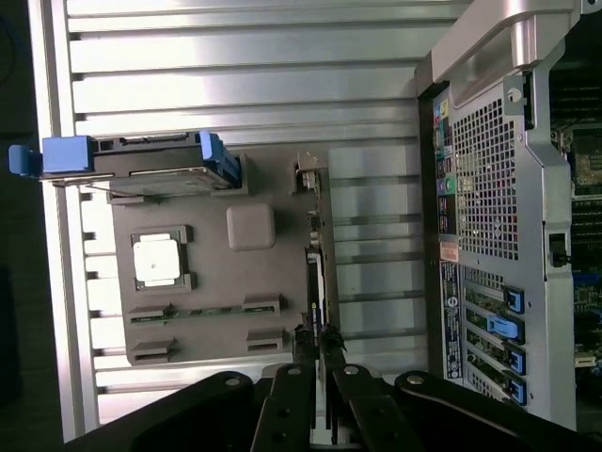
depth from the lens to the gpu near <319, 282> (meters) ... 0.30
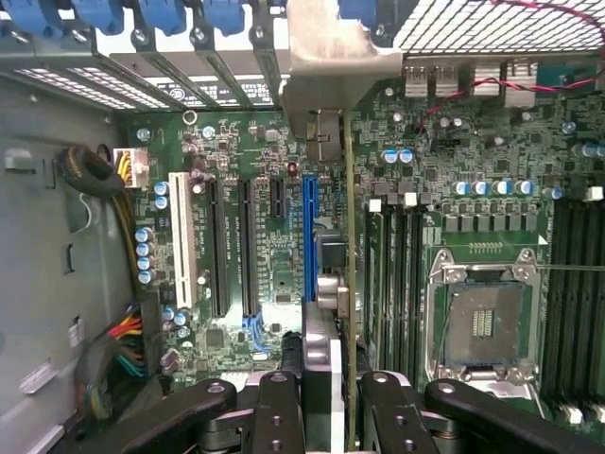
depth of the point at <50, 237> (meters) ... 0.18
